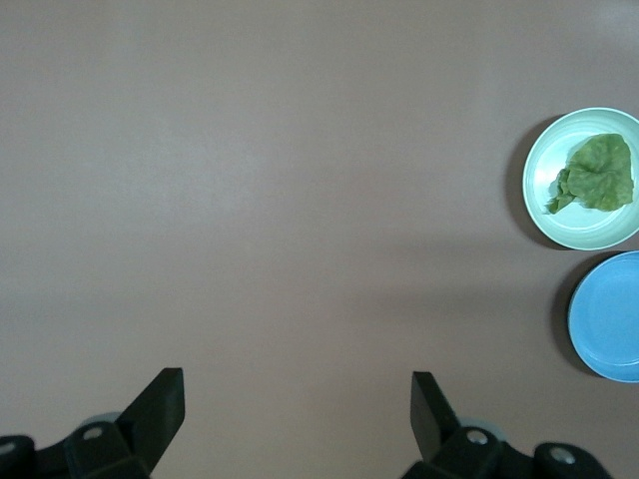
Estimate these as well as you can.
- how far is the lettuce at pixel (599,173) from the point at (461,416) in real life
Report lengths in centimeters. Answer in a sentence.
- The distance from the point at (461,416) to the lettuce at pixel (599,173) is 41.2 centimeters.
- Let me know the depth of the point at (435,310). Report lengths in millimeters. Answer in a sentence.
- In camera coordinates, the point at (435,310) has a depth of 580 millimeters.
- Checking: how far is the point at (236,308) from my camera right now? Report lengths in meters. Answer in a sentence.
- From the lens, the point at (236,308) is about 0.576 meters away.
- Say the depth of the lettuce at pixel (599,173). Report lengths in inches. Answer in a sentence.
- The estimated depth of the lettuce at pixel (599,173) from the camera is 21.4 inches.
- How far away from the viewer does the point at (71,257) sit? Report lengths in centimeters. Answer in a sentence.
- The range from the camera to the point at (71,257) is 56.6 centimeters.
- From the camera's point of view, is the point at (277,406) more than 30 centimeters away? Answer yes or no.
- yes
